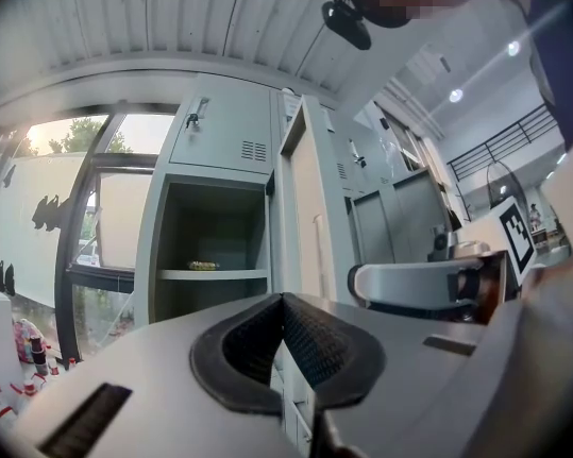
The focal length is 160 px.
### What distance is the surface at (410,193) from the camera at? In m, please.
0.360 m

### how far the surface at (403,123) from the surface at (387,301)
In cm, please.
589.6 cm

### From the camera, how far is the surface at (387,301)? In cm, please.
9.3 cm

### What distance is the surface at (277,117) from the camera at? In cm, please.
47.3 cm

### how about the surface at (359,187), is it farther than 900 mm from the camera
No

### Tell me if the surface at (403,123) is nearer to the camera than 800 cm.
Yes

